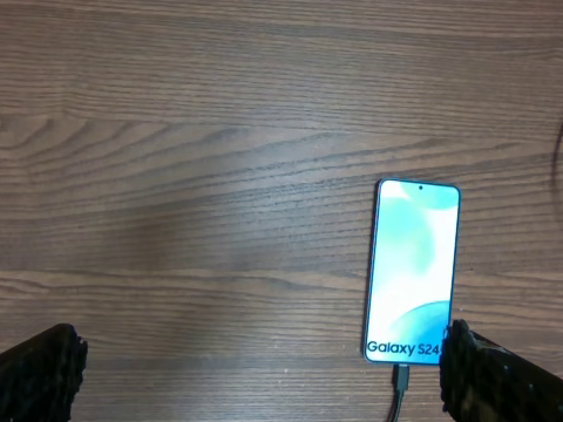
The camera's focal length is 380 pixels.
1. Is the phone positioned less than 0.14 metres from the arm's fingertips? Answer yes or no.
No
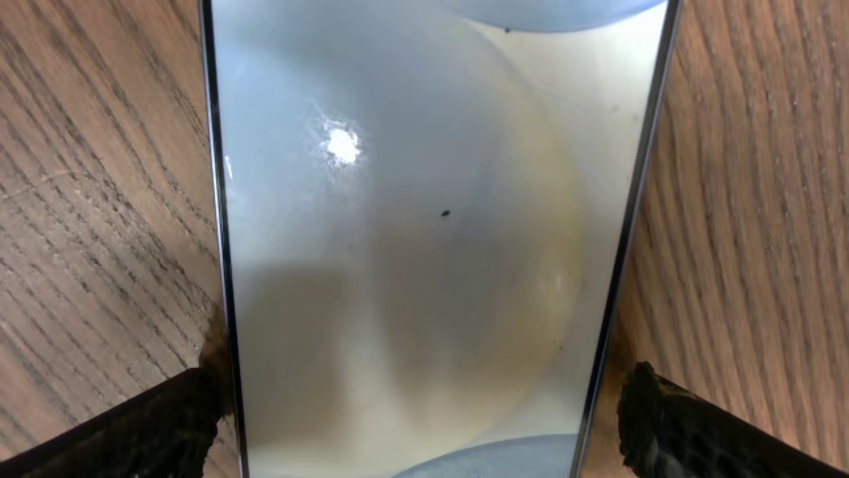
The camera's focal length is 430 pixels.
2. Is the phone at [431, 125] positioned less than 0.032 metres from the arm's fingertips? Answer yes or no.
No
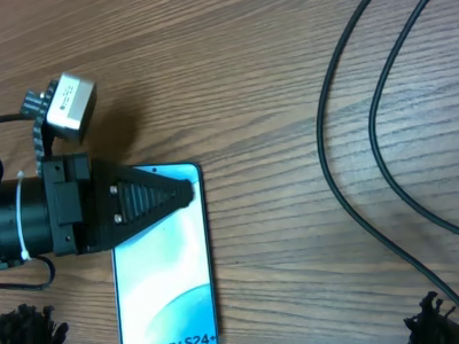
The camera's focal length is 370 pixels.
3. Is the phone positioned less than 0.1 metres from the arm's fingertips? Answer yes or no.
No
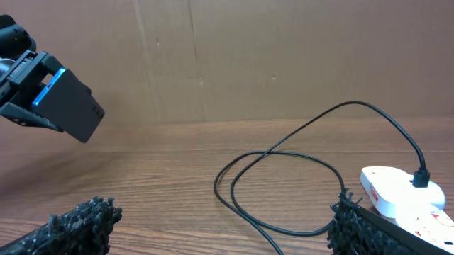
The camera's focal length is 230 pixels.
4. Is the red label positioned less than 0.7 metres from the arm's fingertips? Answer yes or no.
Yes
